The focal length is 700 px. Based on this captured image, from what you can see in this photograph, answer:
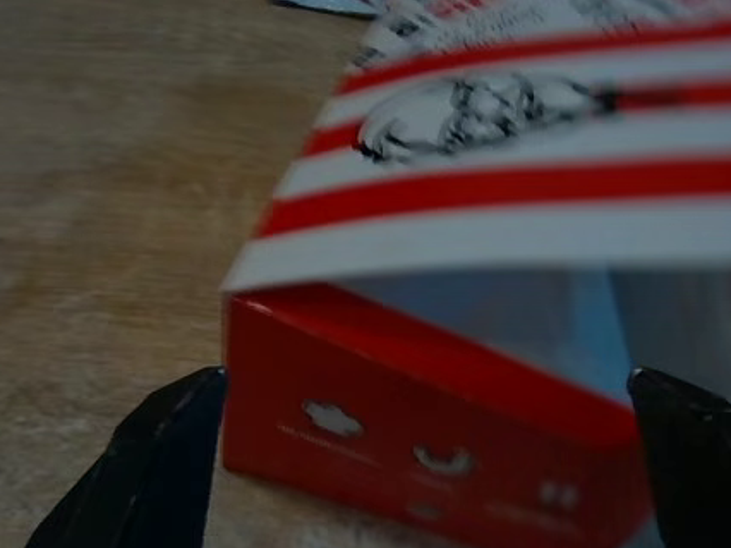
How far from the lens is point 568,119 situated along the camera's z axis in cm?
16.3

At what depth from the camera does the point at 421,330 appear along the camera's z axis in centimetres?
15.4

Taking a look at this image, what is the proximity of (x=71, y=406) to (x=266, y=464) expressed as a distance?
0.063 meters

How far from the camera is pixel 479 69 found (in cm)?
19.3

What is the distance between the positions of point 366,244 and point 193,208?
0.504ft

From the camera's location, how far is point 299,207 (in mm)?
168

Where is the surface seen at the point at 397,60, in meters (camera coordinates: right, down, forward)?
(0.010, -0.064, 0.213)

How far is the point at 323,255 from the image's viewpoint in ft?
0.492

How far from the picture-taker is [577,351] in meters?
0.155

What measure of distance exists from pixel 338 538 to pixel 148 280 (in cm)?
11.7

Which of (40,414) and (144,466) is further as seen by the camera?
(40,414)

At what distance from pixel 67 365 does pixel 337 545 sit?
0.100 meters

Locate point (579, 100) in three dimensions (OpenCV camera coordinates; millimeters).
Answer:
(52, -42, 168)

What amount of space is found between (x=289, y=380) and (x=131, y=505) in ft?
0.288

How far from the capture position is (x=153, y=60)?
36.3 centimetres

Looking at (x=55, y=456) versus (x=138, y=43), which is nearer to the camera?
(x=55, y=456)

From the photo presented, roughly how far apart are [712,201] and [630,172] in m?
0.018

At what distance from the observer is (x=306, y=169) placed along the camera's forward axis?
181 mm

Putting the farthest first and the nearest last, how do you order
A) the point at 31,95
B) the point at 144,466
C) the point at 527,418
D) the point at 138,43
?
the point at 138,43 → the point at 31,95 → the point at 527,418 → the point at 144,466

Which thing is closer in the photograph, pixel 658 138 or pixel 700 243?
pixel 700 243

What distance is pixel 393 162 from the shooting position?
0.554ft

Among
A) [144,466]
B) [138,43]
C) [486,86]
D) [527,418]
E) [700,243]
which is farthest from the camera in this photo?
[138,43]

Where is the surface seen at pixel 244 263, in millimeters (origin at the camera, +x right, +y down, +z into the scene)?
(-27, -2, 157)
